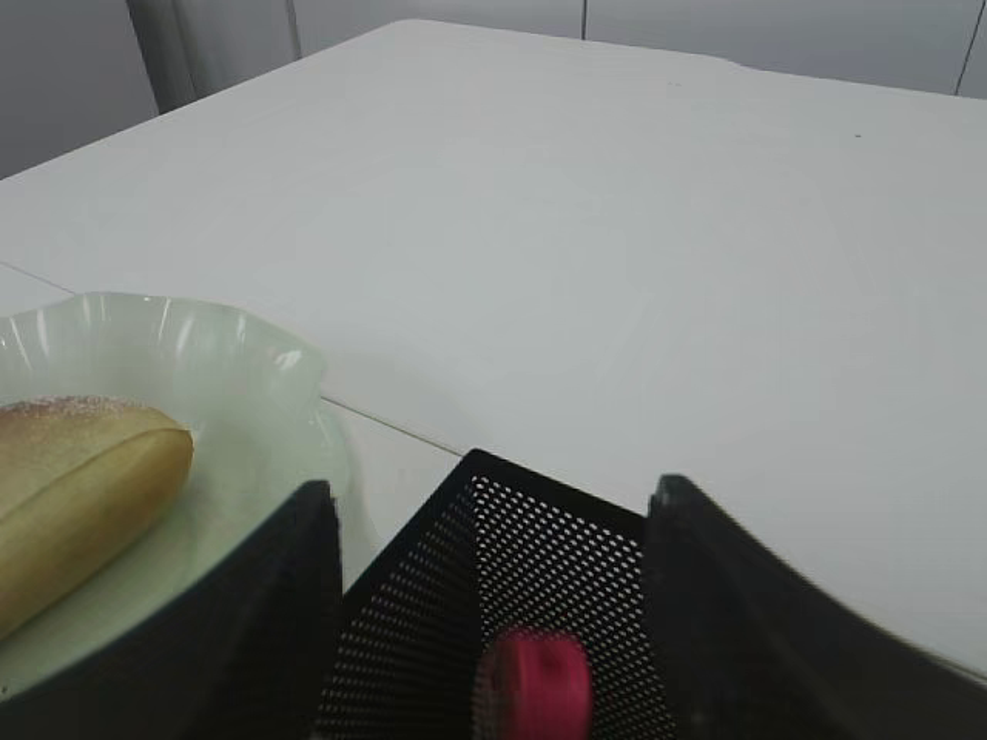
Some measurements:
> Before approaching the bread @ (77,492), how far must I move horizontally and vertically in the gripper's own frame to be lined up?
The gripper should go 13.8cm left and 8.1cm down.
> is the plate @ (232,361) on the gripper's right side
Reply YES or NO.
NO
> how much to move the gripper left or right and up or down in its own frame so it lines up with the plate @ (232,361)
Move 10.9cm left and 7.3cm down.
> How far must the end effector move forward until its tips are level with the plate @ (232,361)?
The plate @ (232,361): 20.3cm.
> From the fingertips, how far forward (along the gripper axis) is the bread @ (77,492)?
About 11.9cm.
